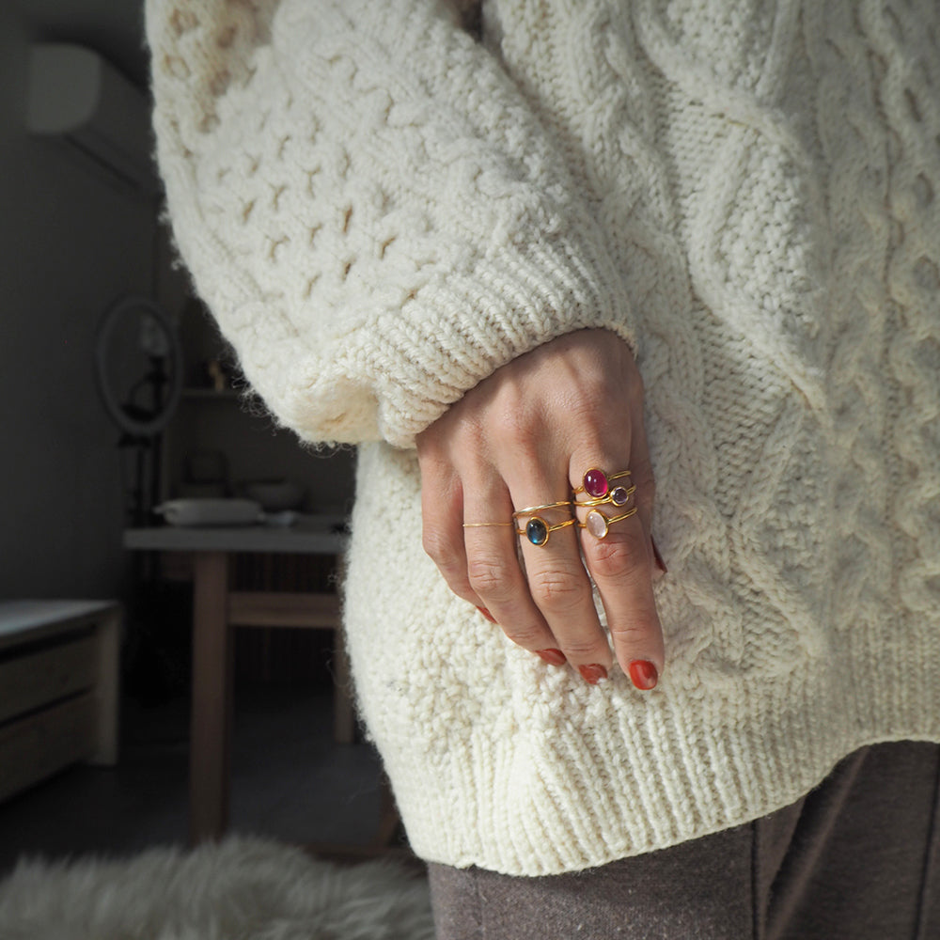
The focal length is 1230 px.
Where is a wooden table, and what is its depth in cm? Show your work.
Location: (220, 647)
Edges: (206, 838), (257, 525)
Size in the image = √((257 − 206)² + (838 − 525)²) = 317 px
True size ≈ 76.6 cm
Depth = focal length × true size ÷ size in the image = 1230 × 76.6 ÷ 317 = 297.2 cm
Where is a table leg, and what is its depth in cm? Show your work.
Location: (211, 698)
Edges: (209, 837), (211, 552)
Size in the image = √((211 − 209)² + (837 − 552)²) = 285 px
True size ≈ 67.7 cm
Depth = focal length × true size ÷ size in the image = 1230 × 67.7 ÷ 285 = 292.2 cm
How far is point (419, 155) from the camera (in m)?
0.805
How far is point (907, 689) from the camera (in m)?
0.899
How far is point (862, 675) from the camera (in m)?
0.892
